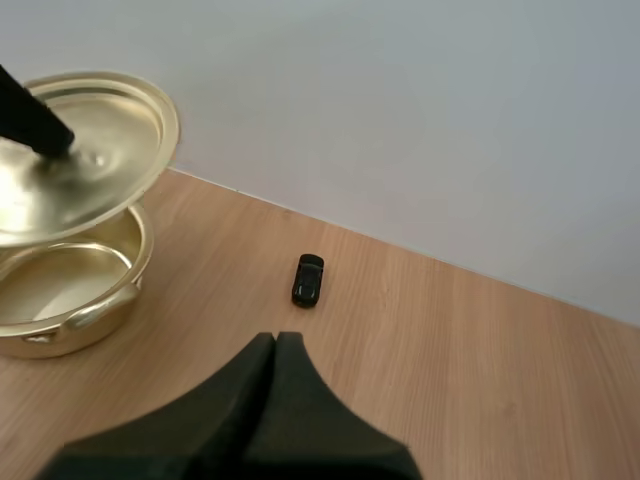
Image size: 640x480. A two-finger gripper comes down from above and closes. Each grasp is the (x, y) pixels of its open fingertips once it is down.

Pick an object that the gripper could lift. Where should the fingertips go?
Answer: [[284, 277], [330, 288]]

